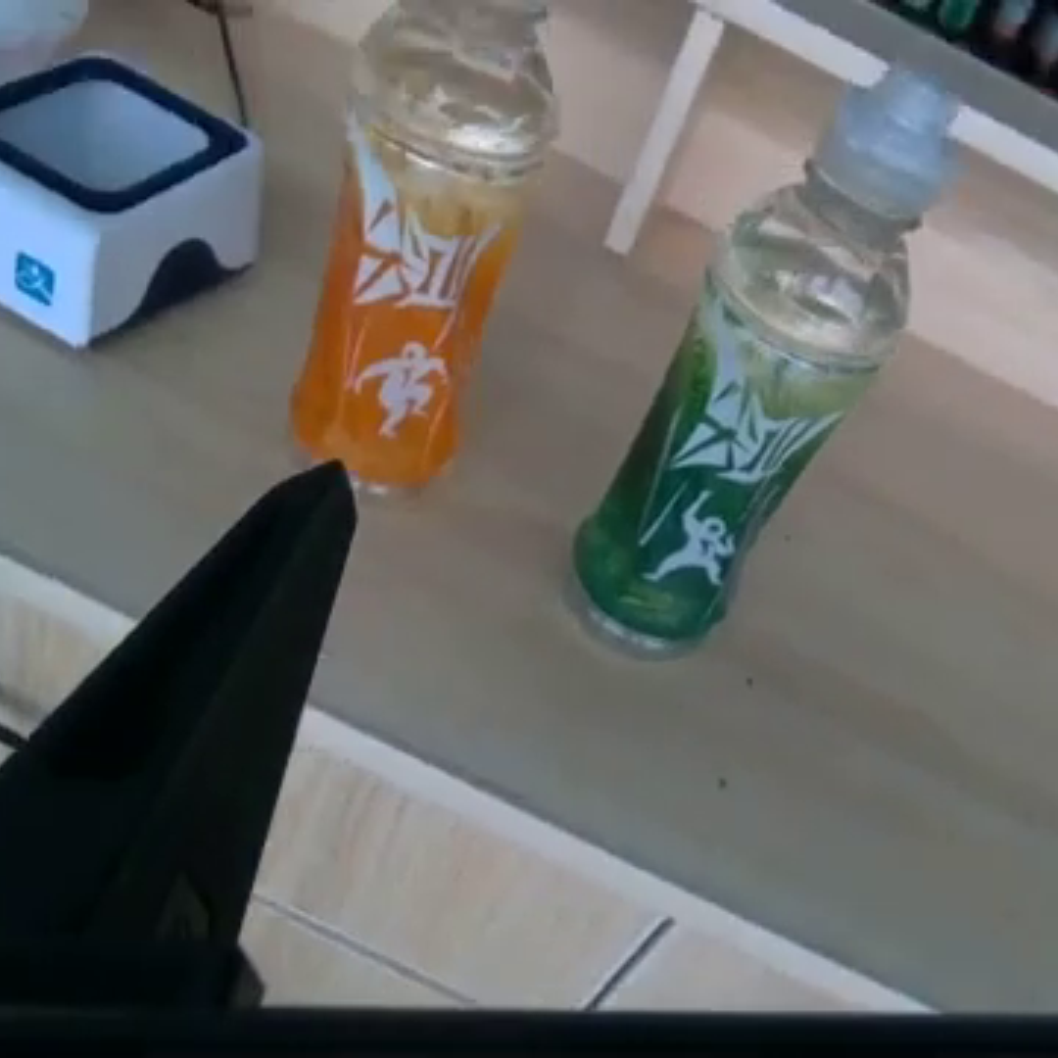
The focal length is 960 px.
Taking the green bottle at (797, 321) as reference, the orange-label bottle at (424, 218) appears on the left side in the photo.
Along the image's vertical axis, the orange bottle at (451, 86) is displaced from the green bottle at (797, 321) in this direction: up.
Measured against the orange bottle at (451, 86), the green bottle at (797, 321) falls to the right in the image.
